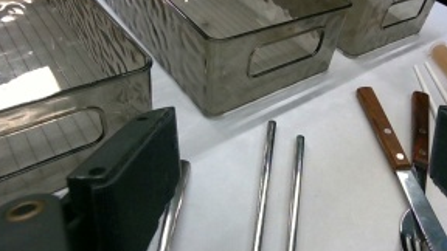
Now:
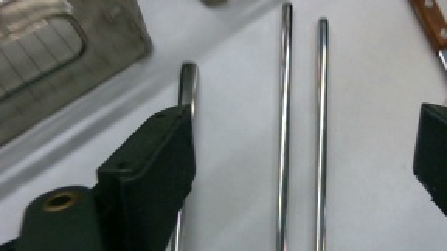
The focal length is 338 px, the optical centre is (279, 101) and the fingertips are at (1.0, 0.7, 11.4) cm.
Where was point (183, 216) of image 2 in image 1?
out of view
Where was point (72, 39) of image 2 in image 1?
[88, 130]
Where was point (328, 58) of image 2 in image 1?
[302, 167]
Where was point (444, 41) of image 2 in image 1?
[400, 162]
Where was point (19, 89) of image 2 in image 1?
[32, 167]
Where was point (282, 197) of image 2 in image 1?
out of view
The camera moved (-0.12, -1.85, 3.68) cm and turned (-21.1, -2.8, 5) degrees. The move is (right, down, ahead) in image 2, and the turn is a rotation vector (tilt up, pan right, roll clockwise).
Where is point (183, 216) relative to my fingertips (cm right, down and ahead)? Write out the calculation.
In image 1: out of view, so can't triangulate
Estimated depth ≈ 16.8 cm
Right of the camera = (x - centre x) * depth / focal length = (183 - 279) * 16.8 / 338 = -4.8 cm
Down from the camera = (y - centre y) * depth / focal length = (216 - 101) * 16.8 / 338 = 5.7 cm
Offset = (right, down, depth) - fingertips = (-4.8, 5.7, 16.8) - (1.0, 0.7, 11.4) = (-5.8, 5.0, 5.4) cm
Is that point where the fingertips would close? no
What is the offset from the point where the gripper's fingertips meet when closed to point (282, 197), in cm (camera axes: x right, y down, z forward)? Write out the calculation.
In image 1: out of view, so can't triangulate
Estimated depth ≈ 17.6 cm
Right of the camera = (x - centre x) * depth / focal length = (282 - 279) * 17.6 / 338 = 0.2 cm
Down from the camera = (y - centre y) * depth / focal length = (197 - 101) * 17.6 / 338 = 5.0 cm
Offset = (right, down, depth) - fingertips = (0.2, 5.0, 17.6) - (1.0, 0.7, 11.4) = (-0.8, 4.3, 6.2) cm
Is that point where the fingertips would close? no
